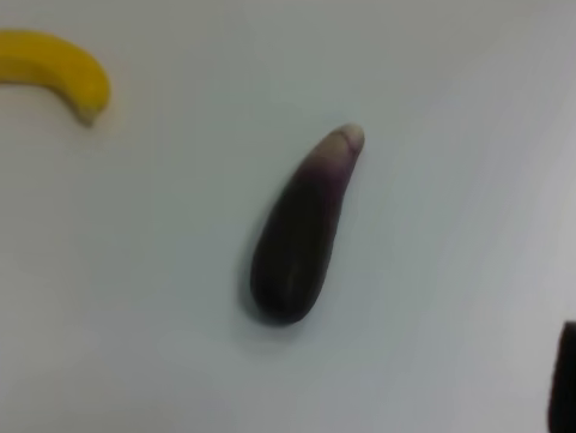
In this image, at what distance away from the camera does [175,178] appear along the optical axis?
47.2 centimetres

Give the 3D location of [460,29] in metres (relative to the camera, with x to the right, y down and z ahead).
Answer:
(0.129, -0.139, 0.554)

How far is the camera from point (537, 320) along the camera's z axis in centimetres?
41.2

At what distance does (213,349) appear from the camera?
402 mm

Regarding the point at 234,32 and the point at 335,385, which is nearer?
the point at 335,385

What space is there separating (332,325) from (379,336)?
2.6 centimetres

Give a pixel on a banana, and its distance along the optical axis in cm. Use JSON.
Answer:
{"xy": [8, 62], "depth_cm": 51.1}

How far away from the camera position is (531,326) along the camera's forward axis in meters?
0.41

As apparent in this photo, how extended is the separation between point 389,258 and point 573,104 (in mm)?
184

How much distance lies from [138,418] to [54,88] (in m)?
0.25

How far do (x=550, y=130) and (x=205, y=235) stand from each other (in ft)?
0.79

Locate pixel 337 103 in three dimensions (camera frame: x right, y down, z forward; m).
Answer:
(0.034, -0.078, 0.509)

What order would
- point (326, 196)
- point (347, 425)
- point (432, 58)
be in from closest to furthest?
point (347, 425) < point (326, 196) < point (432, 58)

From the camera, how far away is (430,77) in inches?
20.64

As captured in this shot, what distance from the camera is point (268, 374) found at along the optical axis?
0.39 metres

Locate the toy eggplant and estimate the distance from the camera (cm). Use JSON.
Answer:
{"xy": [301, 232], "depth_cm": 41.0}

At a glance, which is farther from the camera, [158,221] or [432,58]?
[432,58]

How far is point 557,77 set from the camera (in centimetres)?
52.4

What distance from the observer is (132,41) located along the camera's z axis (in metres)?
0.55
